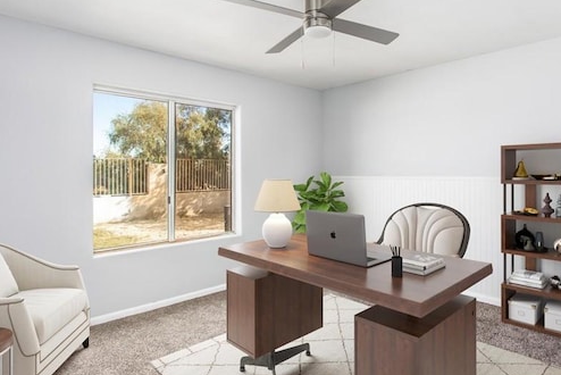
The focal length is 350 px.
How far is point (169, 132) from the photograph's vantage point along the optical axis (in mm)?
3839

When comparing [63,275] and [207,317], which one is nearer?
[63,275]

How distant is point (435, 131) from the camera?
152 inches

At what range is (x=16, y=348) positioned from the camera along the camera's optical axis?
2100 mm

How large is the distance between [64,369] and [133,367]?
452 mm

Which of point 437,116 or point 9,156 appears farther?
point 437,116

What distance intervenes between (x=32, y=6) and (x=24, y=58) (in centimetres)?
44

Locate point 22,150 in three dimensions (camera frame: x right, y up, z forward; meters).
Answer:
(-2.02, 0.29, 2.95)

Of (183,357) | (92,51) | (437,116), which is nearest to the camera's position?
(183,357)

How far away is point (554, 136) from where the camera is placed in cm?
299

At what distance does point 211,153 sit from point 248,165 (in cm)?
45

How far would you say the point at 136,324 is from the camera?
3261mm

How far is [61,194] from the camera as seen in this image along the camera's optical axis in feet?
10.3

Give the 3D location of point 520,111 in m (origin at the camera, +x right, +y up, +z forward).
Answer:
(2.30, 0.72, 3.19)

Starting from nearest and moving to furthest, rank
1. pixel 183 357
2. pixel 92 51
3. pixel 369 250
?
pixel 369 250, pixel 183 357, pixel 92 51

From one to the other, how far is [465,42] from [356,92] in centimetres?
171

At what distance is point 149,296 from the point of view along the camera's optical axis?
11.8ft

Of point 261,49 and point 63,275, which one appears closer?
point 63,275

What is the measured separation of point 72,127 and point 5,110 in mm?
446

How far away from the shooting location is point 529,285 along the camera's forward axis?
113 inches

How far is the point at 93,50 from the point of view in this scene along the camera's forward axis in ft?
10.7

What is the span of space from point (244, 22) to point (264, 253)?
186 centimetres

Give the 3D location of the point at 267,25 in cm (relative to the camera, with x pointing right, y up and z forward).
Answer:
(-10, 132, 288)
